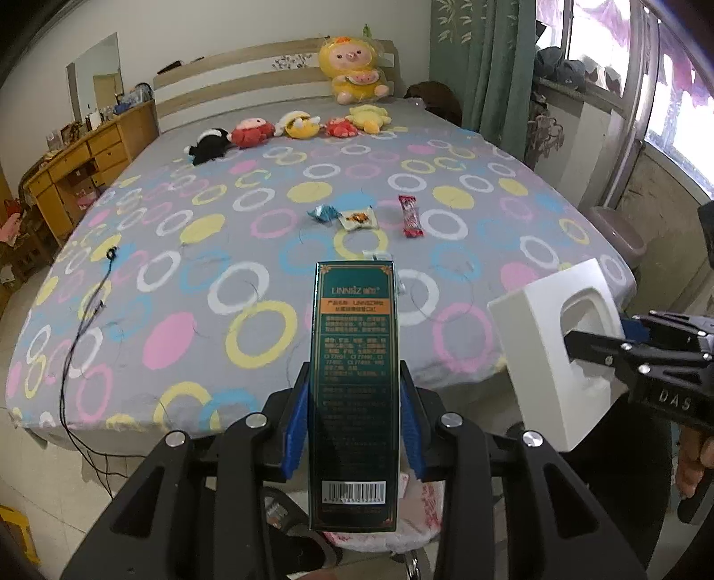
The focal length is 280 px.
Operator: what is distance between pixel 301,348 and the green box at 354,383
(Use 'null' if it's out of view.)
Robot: From pixel 301,348 to the green box at 354,383 it is 255 millimeters.
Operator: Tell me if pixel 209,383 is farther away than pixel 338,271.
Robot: Yes.
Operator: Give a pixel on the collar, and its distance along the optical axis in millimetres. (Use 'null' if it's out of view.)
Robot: null
